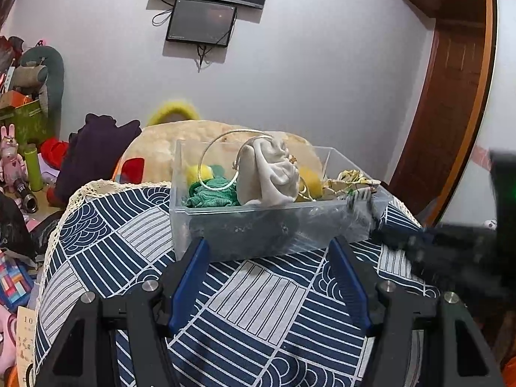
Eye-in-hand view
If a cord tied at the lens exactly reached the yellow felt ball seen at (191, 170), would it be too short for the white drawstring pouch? no
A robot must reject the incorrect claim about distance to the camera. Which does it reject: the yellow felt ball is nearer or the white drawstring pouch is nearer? the yellow felt ball is nearer
